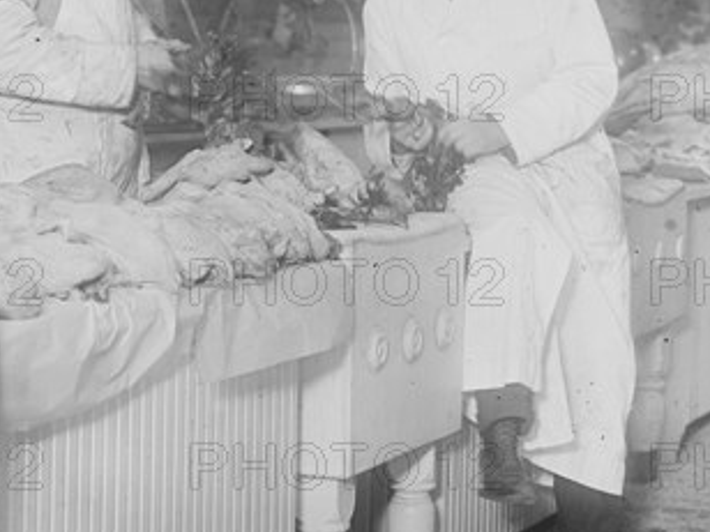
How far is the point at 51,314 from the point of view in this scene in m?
2.81

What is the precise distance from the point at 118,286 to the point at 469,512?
179cm

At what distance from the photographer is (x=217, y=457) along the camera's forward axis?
3418 mm

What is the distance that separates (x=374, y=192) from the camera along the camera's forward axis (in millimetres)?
4107

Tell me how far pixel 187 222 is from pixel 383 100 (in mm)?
1072

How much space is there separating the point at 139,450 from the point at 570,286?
1552 millimetres

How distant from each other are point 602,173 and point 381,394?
3.23 ft

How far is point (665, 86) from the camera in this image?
7395 millimetres

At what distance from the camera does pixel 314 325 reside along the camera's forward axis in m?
3.56

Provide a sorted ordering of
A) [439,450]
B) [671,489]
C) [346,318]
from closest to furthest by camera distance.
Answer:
[346,318], [439,450], [671,489]

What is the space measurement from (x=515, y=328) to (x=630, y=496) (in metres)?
1.74

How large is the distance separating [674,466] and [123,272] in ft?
11.6

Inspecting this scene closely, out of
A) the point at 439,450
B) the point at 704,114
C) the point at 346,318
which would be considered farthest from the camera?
the point at 704,114

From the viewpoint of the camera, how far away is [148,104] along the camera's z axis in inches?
162

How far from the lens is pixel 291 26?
7.35m

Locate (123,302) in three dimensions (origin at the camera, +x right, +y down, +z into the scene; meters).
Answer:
(-0.38, 0.06, 3.00)

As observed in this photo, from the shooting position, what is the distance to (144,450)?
3.17 m

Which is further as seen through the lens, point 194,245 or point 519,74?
point 519,74

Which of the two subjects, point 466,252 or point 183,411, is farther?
point 466,252

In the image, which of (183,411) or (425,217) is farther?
(425,217)

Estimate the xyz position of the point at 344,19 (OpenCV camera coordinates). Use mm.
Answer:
(-47, -1111, 8124)

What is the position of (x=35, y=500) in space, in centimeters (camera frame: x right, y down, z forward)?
(-50, 37, 288)

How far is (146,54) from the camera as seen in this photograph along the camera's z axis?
3.97 metres
